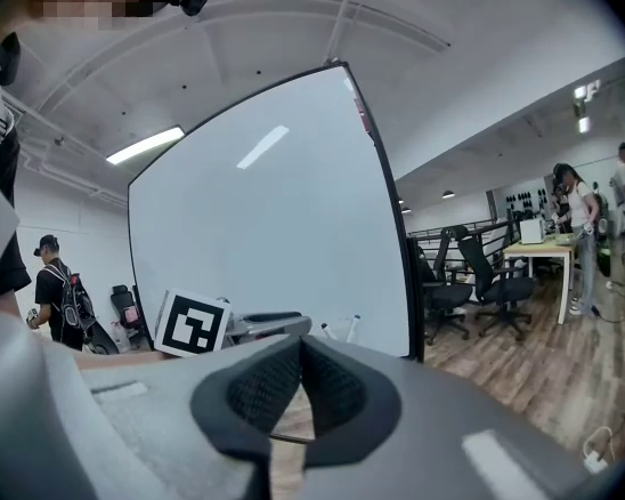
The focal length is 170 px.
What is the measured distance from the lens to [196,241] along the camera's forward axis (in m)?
0.525

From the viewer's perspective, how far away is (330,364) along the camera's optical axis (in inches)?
3.20

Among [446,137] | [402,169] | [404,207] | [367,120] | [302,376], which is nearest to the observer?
[302,376]

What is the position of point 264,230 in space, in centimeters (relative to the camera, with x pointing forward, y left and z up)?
(46.6, 13.5, 5.6)

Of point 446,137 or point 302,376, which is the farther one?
point 446,137

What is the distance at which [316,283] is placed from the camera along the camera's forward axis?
0.442m

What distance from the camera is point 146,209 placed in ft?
1.960

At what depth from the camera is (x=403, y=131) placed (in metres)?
2.576

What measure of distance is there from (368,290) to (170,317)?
40.0 cm

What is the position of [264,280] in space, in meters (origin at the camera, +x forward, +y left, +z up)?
(0.475, 0.138, -0.087)

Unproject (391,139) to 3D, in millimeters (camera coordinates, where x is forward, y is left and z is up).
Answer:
(2862, -1555, 2122)

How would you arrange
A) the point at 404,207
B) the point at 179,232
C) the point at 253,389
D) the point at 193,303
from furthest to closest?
the point at 404,207 > the point at 179,232 > the point at 193,303 > the point at 253,389

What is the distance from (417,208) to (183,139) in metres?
4.895

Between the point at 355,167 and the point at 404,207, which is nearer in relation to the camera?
the point at 355,167

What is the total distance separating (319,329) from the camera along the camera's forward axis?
0.444m

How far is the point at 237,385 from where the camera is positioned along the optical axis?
54mm

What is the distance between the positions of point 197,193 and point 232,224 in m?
0.200

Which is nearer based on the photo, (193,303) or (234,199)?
(193,303)

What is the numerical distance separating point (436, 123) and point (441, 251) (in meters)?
1.937

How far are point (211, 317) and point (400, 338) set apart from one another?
451 mm

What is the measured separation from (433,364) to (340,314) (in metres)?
1.472

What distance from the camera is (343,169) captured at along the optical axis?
412 millimetres

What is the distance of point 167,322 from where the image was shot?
0.410ft
